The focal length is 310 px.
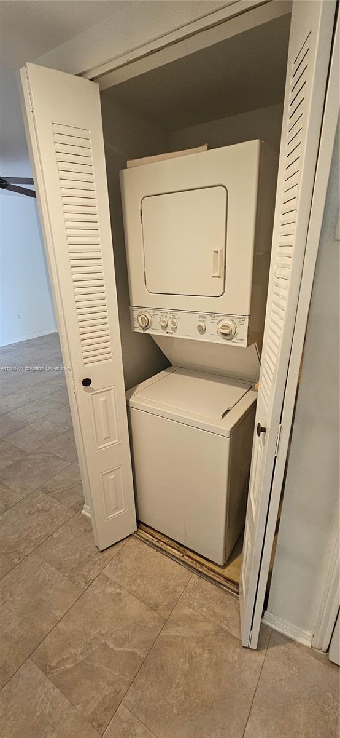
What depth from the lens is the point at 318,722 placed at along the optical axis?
1090 mm

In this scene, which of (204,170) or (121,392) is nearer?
(204,170)

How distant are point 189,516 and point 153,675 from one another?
23.9 inches

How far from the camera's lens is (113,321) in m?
1.45

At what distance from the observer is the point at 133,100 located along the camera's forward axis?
4.92 feet

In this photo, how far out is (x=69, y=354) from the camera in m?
1.40

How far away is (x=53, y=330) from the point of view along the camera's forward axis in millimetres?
6738

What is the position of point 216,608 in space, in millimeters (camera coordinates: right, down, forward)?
(214, 1102, 1449)

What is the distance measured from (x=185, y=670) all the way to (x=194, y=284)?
156 cm

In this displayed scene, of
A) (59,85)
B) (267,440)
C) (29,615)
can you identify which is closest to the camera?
(267,440)

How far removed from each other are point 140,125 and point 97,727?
8.52ft

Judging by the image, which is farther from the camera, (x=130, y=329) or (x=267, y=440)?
(x=130, y=329)

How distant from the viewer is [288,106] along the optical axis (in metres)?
0.88

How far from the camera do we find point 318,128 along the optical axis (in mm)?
703

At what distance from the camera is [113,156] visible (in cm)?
155

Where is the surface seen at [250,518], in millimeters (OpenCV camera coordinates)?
(315, 586, 1237)

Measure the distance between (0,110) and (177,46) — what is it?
1586 millimetres

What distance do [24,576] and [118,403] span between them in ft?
3.37

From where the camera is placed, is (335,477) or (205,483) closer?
(335,477)

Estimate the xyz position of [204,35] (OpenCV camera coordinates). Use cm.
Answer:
(11, -106, 100)

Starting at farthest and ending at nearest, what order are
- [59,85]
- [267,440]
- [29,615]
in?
[29,615], [59,85], [267,440]

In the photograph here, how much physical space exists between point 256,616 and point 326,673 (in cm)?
36

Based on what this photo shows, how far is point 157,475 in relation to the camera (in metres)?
1.66
